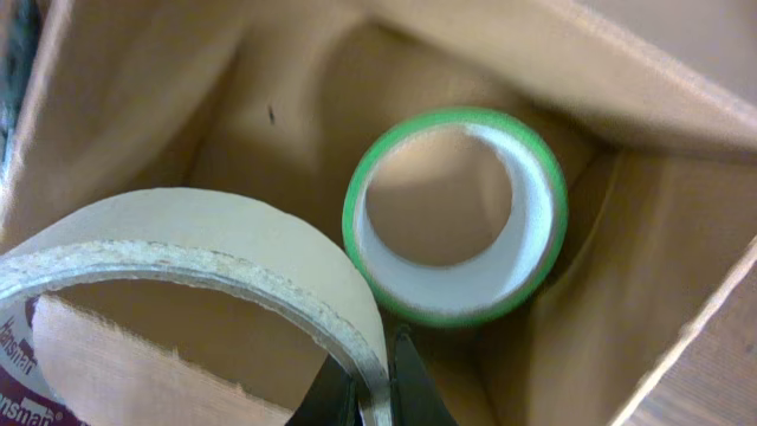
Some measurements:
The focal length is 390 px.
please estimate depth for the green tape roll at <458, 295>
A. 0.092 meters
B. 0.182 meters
B.

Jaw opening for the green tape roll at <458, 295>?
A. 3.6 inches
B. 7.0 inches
A.

